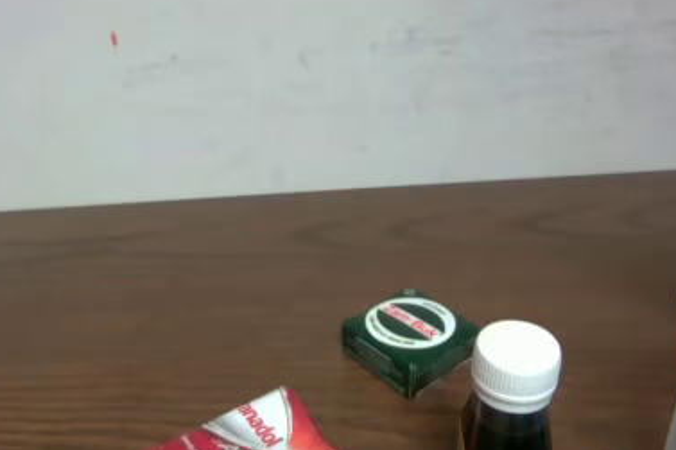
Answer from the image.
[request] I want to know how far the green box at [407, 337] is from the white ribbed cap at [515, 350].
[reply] approx. 150 mm
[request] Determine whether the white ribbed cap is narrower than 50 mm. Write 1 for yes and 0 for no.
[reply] 1
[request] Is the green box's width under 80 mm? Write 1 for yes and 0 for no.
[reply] 1
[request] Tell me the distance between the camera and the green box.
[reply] approx. 357 mm
